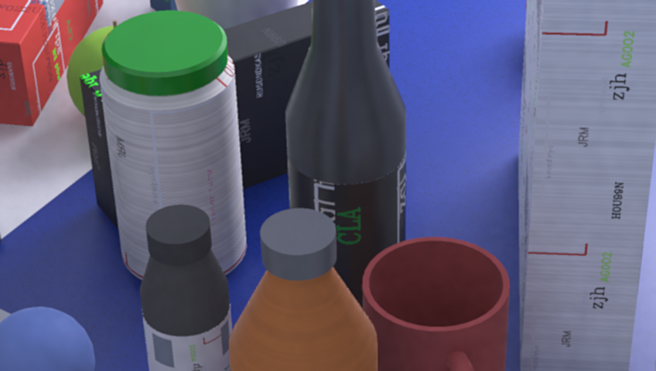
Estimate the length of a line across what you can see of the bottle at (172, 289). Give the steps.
Physical size ≈ 4.2 cm
Edge pixels: (140, 292), (228, 285)
Apparent size = √((228 - 140)² + (292 - 285)²) = 88 px
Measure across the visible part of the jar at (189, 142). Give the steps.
Physical size ≈ 7.0 cm
Edge pixels: (108, 148), (239, 139)
Apparent size = √((239 - 108)² + (148 - 139)²) = 131 px
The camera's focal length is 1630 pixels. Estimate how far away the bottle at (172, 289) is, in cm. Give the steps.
Distance = focal length × physical size / apparent size = 1630 × 4.2 / 88 = 77.8 cm
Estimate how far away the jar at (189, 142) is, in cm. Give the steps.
Distance = focal length × physical size / apparent size = 1630 × 7.0 / 131 = 87.1 cm
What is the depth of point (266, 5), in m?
1.034
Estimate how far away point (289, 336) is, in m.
0.652
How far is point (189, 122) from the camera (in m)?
0.846
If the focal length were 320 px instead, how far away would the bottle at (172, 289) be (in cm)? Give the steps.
Distance = focal length × physical size / apparent size = 320 × 4.2 / 88 = 15.3 cm
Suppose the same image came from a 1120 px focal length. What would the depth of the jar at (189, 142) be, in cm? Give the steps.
Distance = focal length × physical size / apparent size = 1120 × 7.0 / 131 = 59.8 cm
